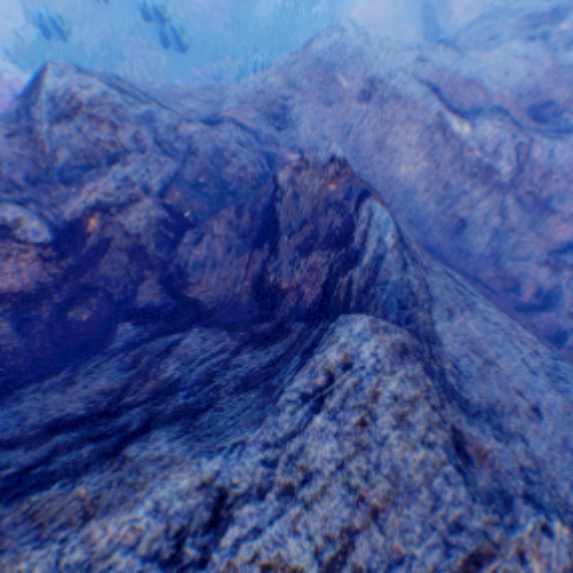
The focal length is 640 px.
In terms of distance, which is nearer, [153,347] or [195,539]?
[195,539]

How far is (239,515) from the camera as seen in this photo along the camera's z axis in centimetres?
289

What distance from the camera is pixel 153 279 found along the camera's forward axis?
566 centimetres

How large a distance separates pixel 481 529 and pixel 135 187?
4.08 m

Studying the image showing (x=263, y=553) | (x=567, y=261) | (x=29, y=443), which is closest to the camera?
(x=263, y=553)

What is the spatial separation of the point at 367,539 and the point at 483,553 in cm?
64

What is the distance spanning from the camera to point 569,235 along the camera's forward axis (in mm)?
7455

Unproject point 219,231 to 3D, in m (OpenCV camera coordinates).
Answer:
(-0.56, -0.43, 5.65)

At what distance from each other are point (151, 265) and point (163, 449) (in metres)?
2.86

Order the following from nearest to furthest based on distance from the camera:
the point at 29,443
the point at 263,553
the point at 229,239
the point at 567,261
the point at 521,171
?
the point at 263,553 < the point at 29,443 < the point at 229,239 < the point at 567,261 < the point at 521,171

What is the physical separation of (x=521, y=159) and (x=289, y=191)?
3.79m

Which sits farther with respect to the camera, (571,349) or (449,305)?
(571,349)

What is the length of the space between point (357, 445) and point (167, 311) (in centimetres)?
263

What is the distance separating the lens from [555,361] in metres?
5.56

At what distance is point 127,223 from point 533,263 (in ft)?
14.9

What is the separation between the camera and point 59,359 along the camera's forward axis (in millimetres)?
5663

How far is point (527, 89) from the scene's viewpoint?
878 cm

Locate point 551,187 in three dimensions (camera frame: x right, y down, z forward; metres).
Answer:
(3.27, -1.17, 7.89)

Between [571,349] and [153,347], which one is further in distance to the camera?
[571,349]

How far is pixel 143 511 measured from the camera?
2875 millimetres

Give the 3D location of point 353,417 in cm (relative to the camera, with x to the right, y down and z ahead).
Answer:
(35, 69, 325)

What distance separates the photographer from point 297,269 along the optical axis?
16.0ft

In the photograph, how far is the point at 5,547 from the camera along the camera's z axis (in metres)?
2.88
